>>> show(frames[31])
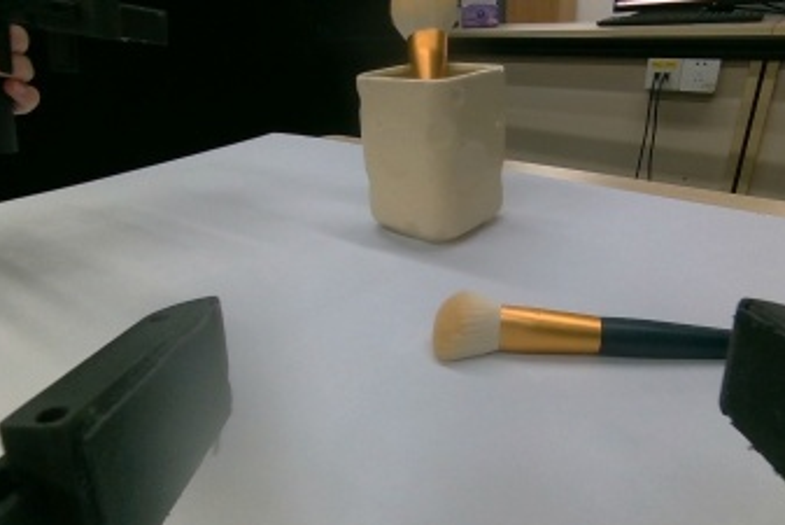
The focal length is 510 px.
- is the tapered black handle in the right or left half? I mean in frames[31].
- right
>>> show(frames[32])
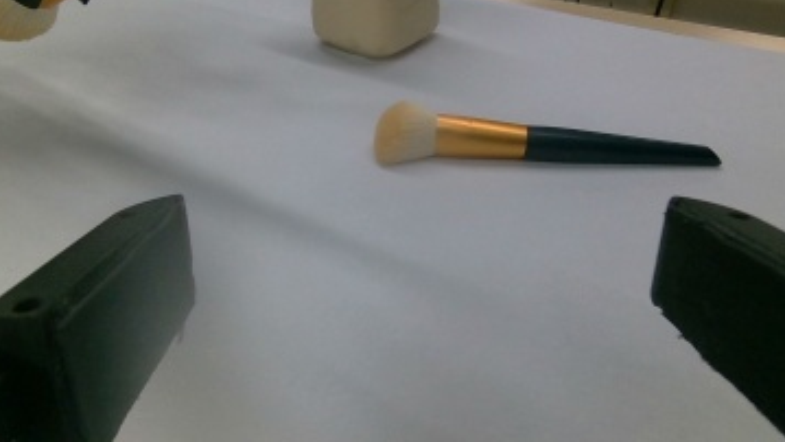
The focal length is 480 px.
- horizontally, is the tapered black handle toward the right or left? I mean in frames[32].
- right
